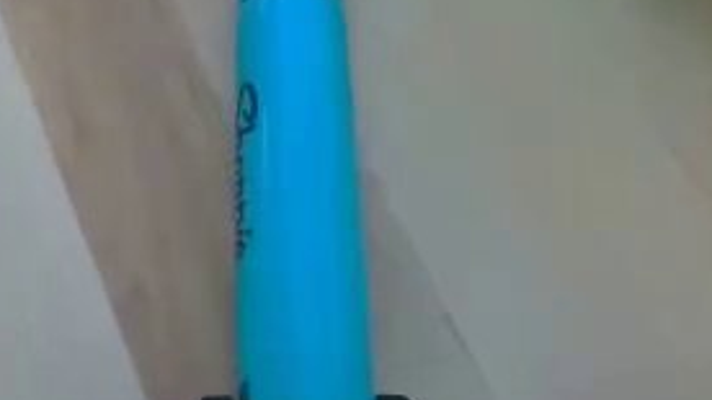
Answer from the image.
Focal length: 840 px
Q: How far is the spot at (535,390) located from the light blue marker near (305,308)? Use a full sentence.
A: The distance of the spot at (535,390) from the light blue marker near (305,308) is about 33 millimeters.
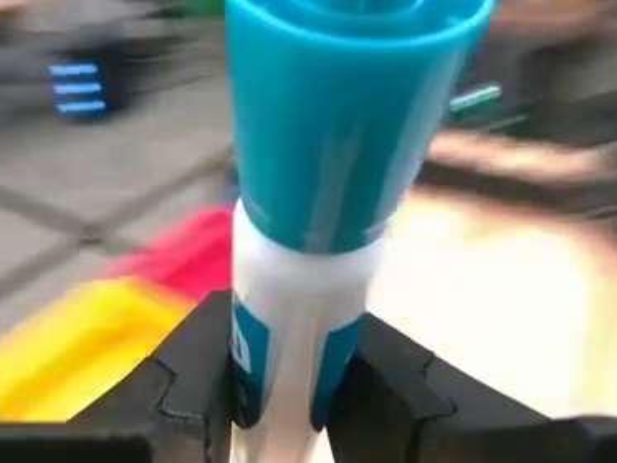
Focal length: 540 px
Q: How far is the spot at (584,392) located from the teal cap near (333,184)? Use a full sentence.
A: The distance of the spot at (584,392) from the teal cap near (333,184) is about 439 millimeters.
